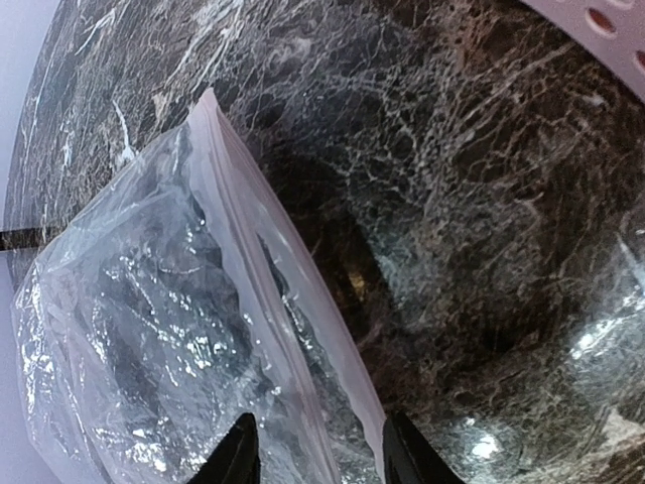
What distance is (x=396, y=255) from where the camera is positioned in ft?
0.351

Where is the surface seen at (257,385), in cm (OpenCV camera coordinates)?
(-2.3, 5.8, 13.1)

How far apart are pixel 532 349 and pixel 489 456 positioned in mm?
43

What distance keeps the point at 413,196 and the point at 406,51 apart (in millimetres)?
47

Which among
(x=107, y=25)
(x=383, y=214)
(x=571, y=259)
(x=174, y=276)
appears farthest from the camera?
(x=107, y=25)

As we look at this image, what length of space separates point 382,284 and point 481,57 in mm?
79

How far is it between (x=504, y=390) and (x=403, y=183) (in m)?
0.074

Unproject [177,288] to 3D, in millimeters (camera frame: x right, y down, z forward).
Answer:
(-61, 20, 145)

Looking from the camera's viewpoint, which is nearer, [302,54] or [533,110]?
[533,110]

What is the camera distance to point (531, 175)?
0.083 metres

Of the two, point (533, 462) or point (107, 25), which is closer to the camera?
point (533, 462)

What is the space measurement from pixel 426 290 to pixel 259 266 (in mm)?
56

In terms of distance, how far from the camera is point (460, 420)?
3.93 inches

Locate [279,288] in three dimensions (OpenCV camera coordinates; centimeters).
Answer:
(-1.2, 1.6, 11.8)

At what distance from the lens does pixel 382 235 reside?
109 mm

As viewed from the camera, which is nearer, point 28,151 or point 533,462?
point 533,462

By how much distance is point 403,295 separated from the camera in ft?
0.352

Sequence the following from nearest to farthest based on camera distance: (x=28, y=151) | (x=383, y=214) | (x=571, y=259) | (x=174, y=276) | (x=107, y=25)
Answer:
1. (x=571, y=259)
2. (x=383, y=214)
3. (x=174, y=276)
4. (x=107, y=25)
5. (x=28, y=151)

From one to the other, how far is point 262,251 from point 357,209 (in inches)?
1.37

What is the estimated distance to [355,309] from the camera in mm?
116

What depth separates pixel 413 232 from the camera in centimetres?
10.4

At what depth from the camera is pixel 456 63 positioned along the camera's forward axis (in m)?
0.090

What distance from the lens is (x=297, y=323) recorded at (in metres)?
0.119
